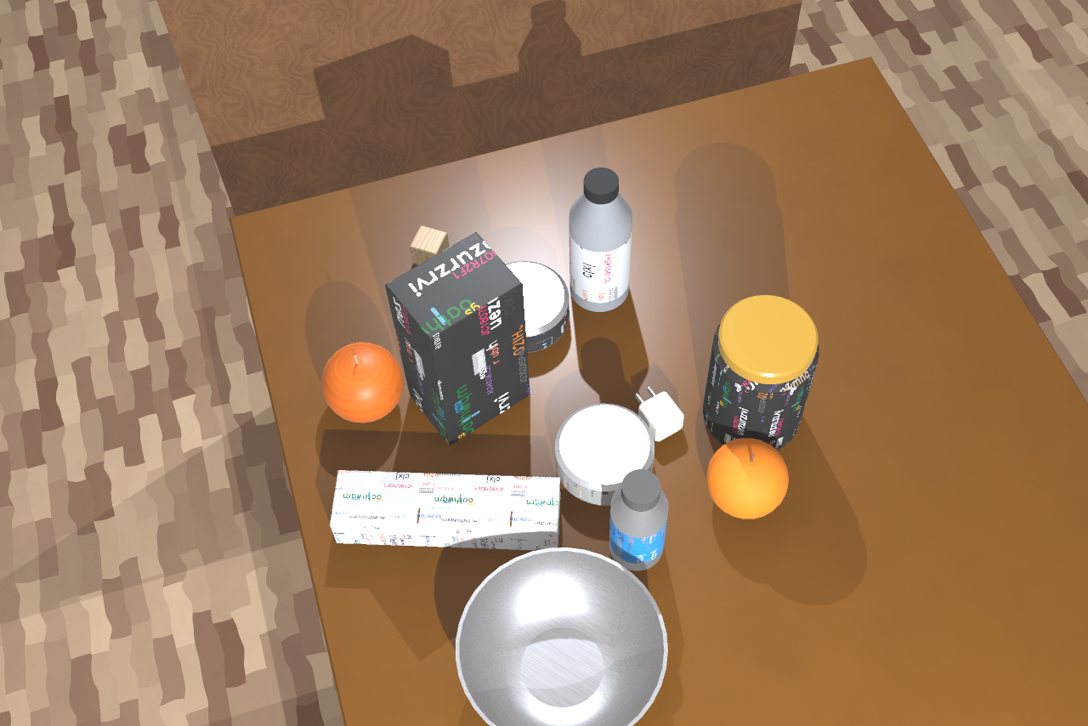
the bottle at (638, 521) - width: 44 mm.
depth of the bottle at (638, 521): 997 mm.
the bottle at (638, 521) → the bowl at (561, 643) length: 123 mm.
